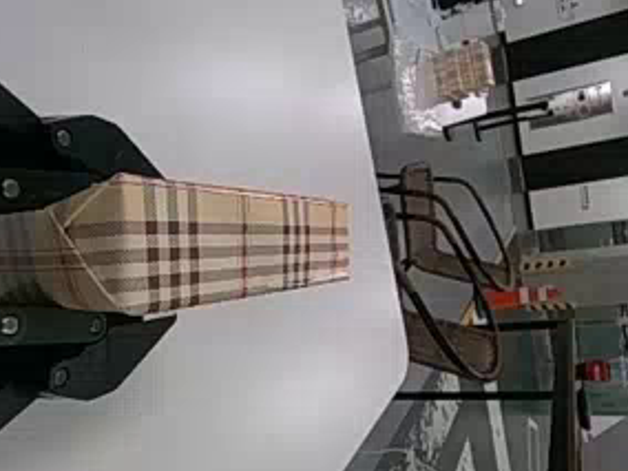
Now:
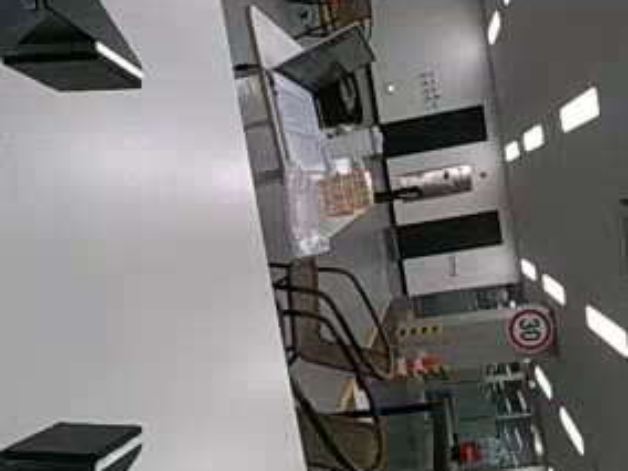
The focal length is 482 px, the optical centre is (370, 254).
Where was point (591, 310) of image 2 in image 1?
out of view
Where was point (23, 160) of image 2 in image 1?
out of view
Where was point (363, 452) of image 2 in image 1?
[478, 358]
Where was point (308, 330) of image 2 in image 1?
[424, 242]
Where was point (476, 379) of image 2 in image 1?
[608, 319]
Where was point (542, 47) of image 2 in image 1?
out of view
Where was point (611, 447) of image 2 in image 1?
out of view
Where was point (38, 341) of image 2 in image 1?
[52, 37]
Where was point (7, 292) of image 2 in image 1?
out of view
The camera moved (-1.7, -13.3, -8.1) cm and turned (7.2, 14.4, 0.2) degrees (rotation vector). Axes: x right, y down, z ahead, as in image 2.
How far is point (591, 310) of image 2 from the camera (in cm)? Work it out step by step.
Match in image 1: out of view, so can't triangulate
Depth by eye ≈ 571.8 cm
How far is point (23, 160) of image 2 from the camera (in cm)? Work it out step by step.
Match in image 1: out of view, so can't triangulate
Depth by eye ≈ 29.7 cm
